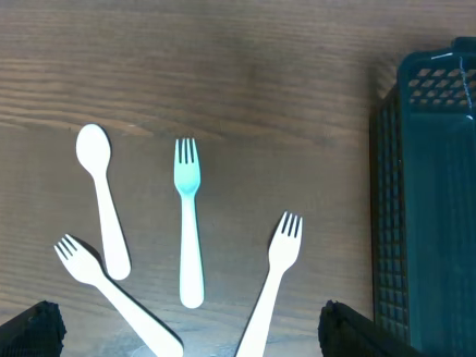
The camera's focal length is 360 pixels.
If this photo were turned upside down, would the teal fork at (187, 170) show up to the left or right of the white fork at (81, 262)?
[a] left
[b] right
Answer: [a] left
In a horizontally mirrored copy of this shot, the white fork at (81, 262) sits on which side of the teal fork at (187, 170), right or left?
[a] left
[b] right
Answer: [b] right
